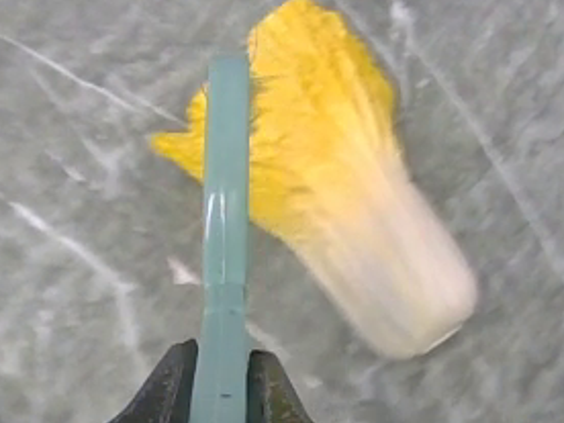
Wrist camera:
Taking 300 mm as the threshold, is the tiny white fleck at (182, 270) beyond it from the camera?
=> yes
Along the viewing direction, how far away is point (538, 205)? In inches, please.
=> 20.1 in
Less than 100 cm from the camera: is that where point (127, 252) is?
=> yes
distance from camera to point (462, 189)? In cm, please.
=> 51.6 cm
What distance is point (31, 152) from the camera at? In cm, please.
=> 53.7 cm
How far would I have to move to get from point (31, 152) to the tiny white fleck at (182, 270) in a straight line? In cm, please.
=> 13.5 cm
